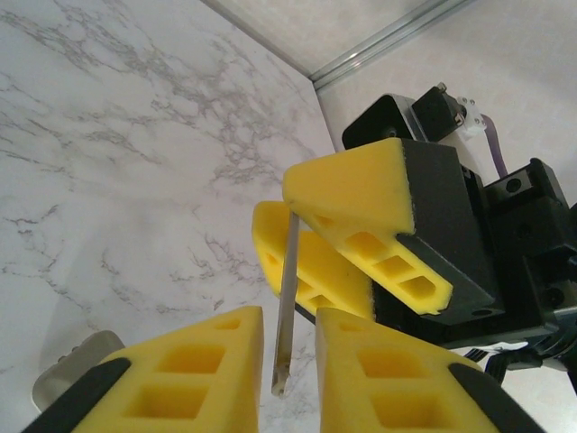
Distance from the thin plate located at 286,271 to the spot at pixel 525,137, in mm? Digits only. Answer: 651
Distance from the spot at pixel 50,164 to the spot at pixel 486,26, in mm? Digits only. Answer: 721
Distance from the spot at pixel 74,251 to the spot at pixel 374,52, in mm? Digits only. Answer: 699
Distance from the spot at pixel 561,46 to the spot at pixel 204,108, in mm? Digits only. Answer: 587
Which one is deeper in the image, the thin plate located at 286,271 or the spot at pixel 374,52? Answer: spot at pixel 374,52
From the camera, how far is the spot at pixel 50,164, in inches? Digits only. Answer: 9.1
